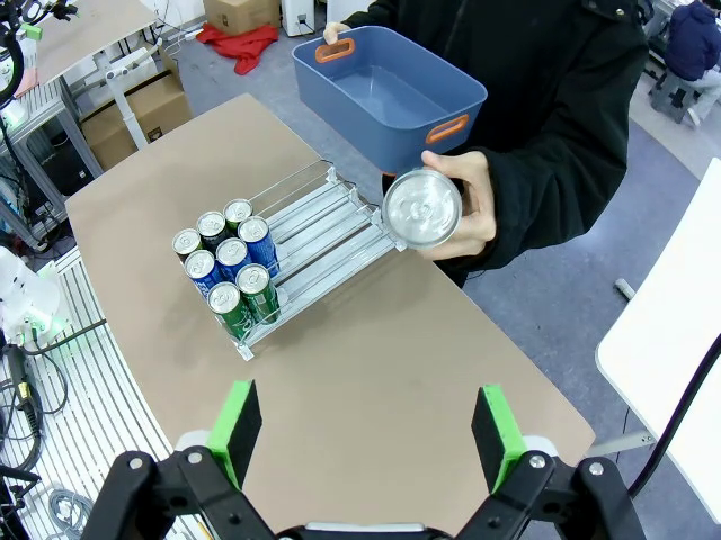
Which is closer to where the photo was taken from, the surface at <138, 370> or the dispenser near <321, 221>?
the surface at <138, 370>
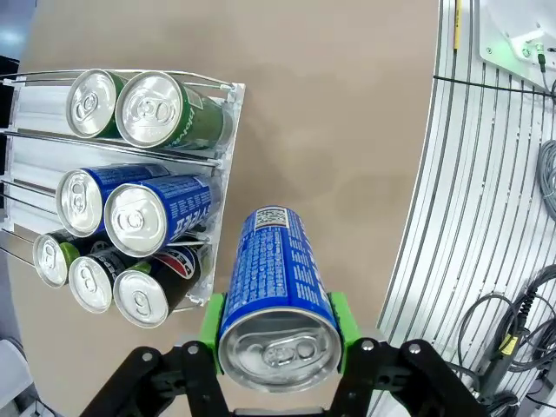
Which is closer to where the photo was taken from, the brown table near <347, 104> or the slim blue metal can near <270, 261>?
the slim blue metal can
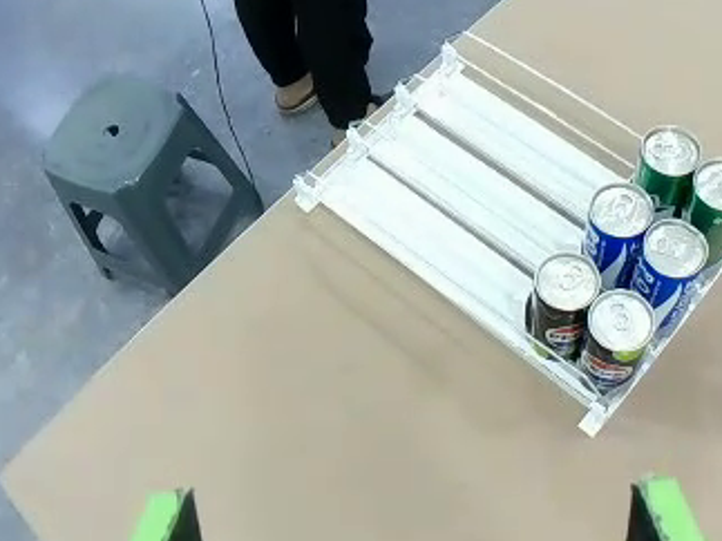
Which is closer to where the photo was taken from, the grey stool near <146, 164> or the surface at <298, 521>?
the surface at <298, 521>
